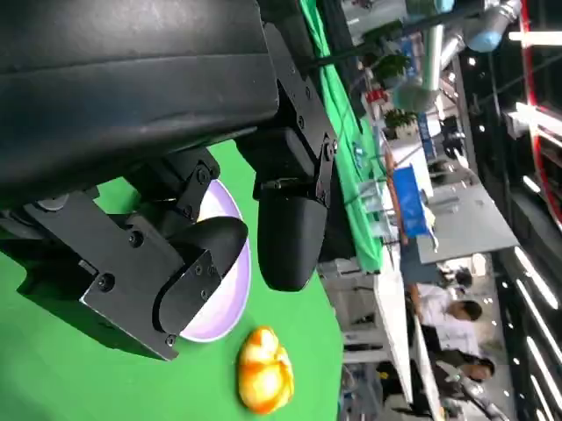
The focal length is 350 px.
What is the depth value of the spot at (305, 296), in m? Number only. 0.670
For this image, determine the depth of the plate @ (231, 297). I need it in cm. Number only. 42.8
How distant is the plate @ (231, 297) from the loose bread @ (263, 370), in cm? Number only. 9.4
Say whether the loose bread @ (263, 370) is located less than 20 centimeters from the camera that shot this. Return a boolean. False
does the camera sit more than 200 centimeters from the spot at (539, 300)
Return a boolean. True
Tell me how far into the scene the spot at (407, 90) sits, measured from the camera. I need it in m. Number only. 1.457
